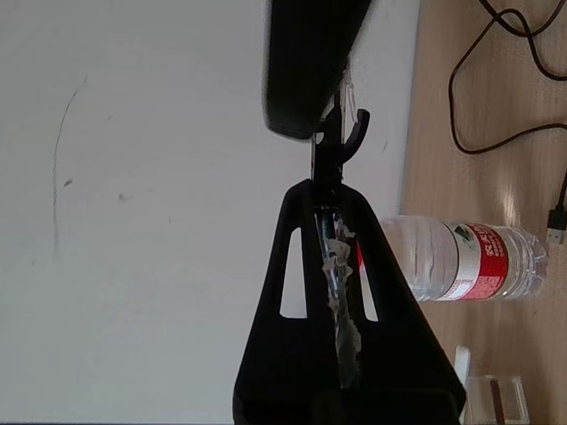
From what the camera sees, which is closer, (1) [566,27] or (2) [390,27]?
(1) [566,27]

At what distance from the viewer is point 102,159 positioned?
0.395 metres

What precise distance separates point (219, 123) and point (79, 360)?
27.2cm

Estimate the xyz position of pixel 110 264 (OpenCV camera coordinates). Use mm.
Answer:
(-169, 51, 400)

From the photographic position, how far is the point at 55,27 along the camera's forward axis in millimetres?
375

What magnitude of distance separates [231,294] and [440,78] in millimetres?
361

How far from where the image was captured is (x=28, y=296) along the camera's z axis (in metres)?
0.374

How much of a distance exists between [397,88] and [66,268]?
439 mm

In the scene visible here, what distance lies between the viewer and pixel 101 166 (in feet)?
1.296

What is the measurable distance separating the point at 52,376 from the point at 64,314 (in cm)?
5.8

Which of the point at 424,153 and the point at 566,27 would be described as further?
the point at 424,153

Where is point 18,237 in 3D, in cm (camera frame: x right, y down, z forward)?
(-23.8, 2.3, 37.0)

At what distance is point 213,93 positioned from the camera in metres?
0.435

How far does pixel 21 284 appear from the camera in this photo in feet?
1.218

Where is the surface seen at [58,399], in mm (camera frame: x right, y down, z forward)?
(-211, 176, 385)

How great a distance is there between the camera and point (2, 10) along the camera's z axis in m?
0.359

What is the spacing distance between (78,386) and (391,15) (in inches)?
21.81

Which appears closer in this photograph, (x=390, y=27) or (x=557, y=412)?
(x=557, y=412)

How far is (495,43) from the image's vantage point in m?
0.432

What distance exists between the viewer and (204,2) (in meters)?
0.427

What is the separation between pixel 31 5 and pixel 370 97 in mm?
370
